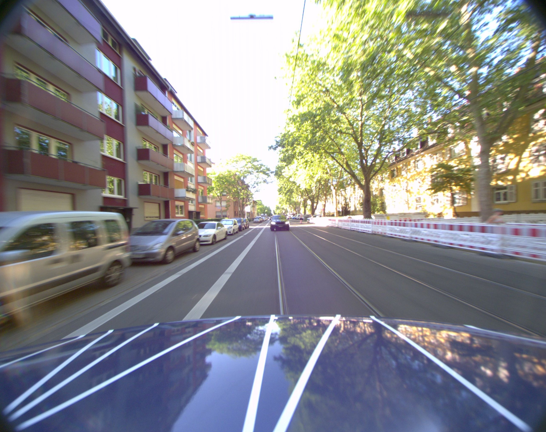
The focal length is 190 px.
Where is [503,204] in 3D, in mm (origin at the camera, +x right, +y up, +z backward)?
(22299, 1083, -18672)

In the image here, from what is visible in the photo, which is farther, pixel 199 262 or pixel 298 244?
pixel 298 244

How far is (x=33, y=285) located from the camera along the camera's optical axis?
300cm

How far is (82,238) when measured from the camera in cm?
393

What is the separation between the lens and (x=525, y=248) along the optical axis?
18.7ft

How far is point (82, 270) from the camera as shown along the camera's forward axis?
12.5 feet

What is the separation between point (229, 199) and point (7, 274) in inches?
1848

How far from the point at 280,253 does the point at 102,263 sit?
20.0 feet

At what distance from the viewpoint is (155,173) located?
17855mm

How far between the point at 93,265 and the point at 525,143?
29891mm

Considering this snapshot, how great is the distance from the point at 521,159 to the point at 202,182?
33260mm

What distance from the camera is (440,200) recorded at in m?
25.9

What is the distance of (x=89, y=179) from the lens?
33.9 ft

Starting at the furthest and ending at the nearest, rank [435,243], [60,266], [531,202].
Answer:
[531,202] > [435,243] > [60,266]

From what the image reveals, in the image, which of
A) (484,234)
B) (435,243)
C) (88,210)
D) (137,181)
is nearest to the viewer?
(484,234)

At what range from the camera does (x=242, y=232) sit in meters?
21.5

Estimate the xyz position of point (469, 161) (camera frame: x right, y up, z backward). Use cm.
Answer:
(2222, 610, -2196)

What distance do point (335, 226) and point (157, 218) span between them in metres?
19.1

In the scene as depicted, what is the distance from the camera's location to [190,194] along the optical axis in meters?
21.3

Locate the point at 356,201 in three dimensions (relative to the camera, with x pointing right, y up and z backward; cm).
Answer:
(2311, 410, -5385)

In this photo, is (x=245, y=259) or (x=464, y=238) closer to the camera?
(x=245, y=259)

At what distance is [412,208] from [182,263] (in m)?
35.3

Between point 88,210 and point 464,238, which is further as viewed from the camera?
point 88,210
